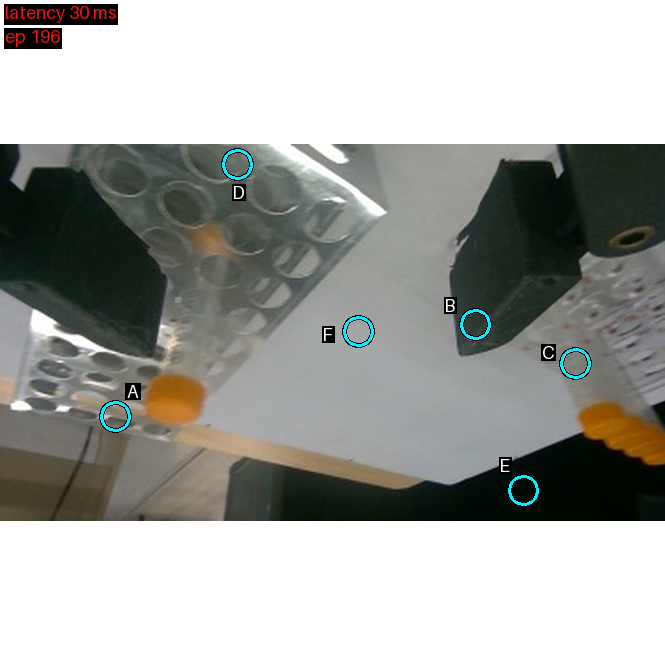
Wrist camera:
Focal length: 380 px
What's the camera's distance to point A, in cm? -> 25.7
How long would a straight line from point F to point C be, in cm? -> 15.5
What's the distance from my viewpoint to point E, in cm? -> 80.5
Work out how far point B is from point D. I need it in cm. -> 9.8
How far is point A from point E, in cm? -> 82.4
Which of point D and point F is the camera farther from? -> point F
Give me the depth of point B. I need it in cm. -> 8.0
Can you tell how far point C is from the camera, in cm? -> 21.3
